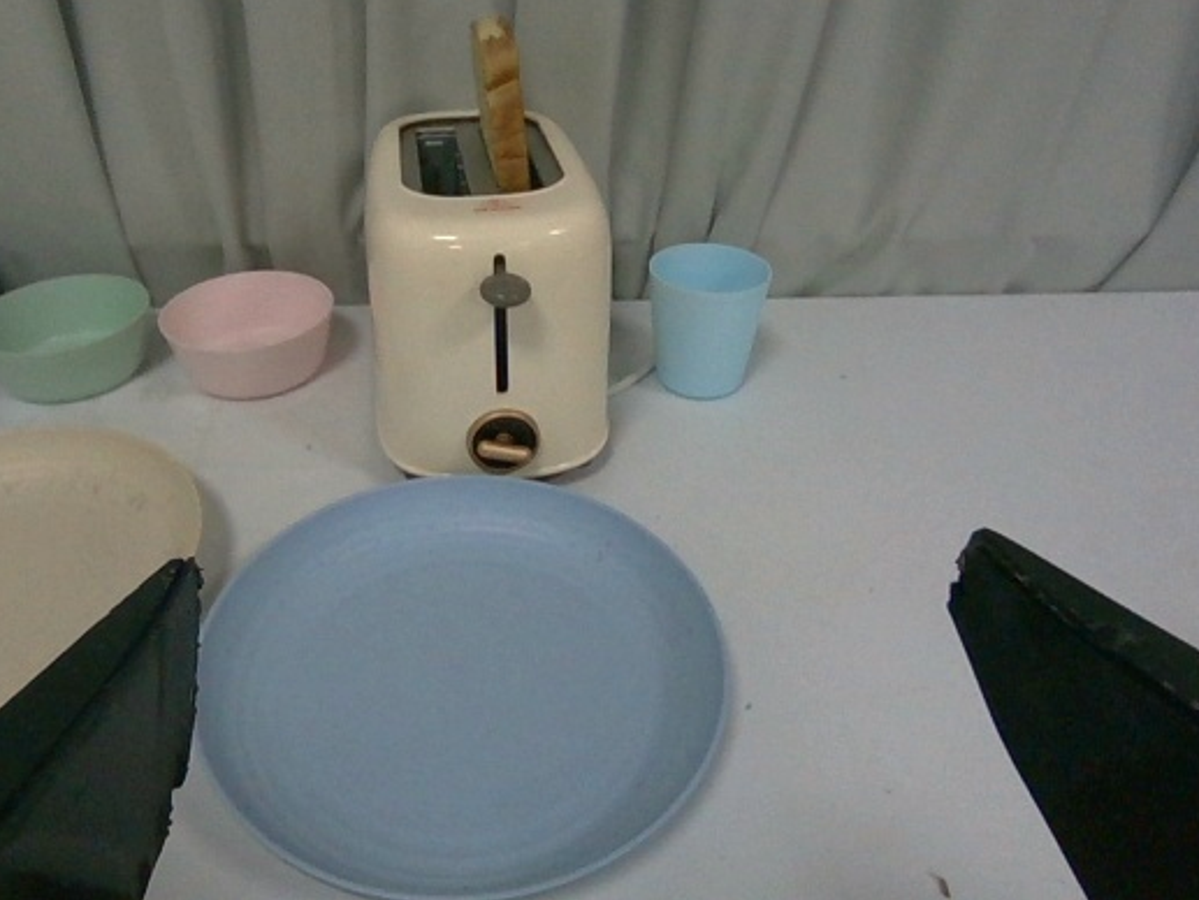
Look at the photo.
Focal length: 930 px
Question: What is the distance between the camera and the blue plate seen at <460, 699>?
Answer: 397 mm

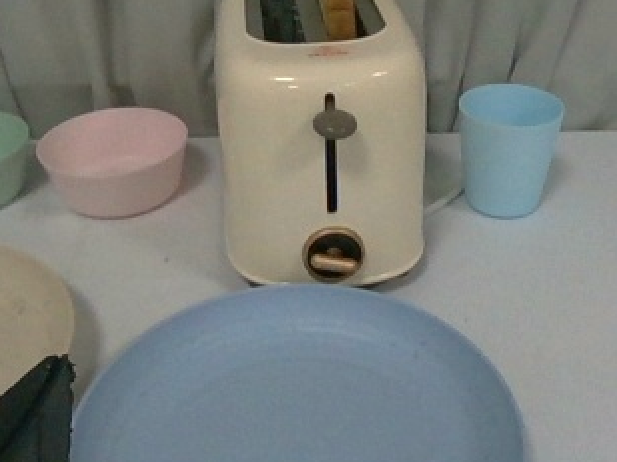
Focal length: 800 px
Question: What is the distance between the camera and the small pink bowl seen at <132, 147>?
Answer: 673 mm

